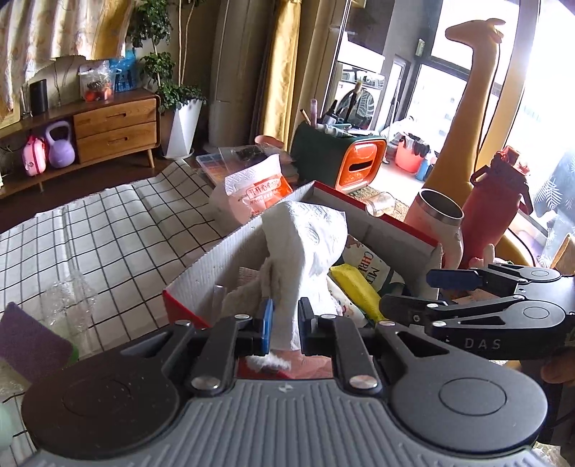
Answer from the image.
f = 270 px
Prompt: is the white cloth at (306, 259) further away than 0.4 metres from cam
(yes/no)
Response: no

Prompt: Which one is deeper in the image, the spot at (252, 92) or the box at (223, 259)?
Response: The spot at (252, 92).

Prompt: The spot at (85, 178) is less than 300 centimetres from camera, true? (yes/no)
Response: yes

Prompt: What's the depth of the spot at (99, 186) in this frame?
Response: Close to 126.9 centimetres.

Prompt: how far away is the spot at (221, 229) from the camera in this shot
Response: Somewhere near 43.4 centimetres.

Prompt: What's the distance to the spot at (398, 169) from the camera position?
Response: It's 243.5 centimetres away.

